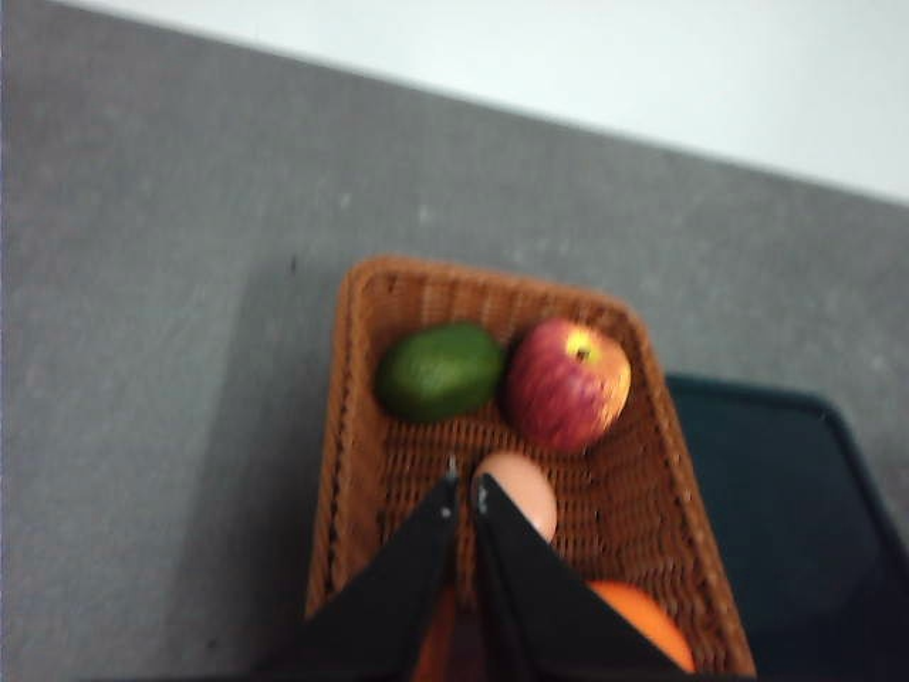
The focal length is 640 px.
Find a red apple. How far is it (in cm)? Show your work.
Location: (570, 372)
Opposite edges: (538, 442), (594, 330)
Span in the image = √((594 - 538)² + (442 - 330)²) = 125 px
Physical span ≈ 7.5 cm
Distance from the camera = focal length × physical span / span in the image = 640 × 7.5 / 125 = 38.4 cm
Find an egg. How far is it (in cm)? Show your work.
Location: (521, 479)
Opposite edges: (487, 457), (556, 514)
Span in the image = √((556 - 487)² + (514 - 457)²) = 89 px
Physical span ≈ 4.7 cm
Distance from the camera = focal length × physical span / span in the image = 640 × 4.7 / 89 = 33.8 cm
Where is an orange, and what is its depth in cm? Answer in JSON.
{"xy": [632, 604], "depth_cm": 29.0}
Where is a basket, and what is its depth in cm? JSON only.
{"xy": [632, 517], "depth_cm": 36.4}
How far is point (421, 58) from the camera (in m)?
0.64
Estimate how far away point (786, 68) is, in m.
0.67
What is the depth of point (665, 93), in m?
0.68
